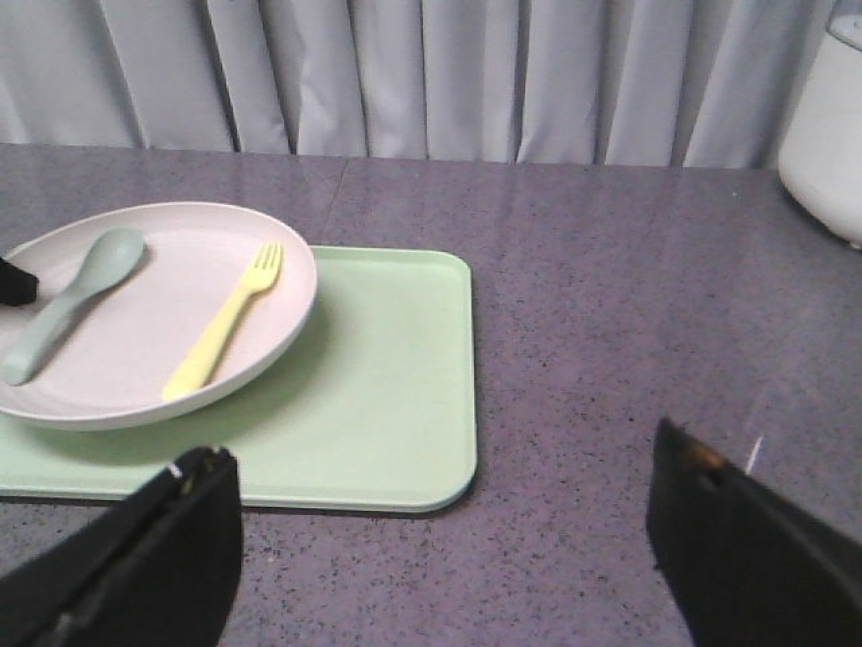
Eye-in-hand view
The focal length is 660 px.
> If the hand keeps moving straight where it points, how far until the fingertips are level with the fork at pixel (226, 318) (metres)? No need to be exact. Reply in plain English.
I'd say 0.35 meters.
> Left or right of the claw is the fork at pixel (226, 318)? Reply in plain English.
I'm going with left.
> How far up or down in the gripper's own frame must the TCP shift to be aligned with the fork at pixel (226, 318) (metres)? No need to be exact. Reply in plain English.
The gripper should go 0.11 meters down.
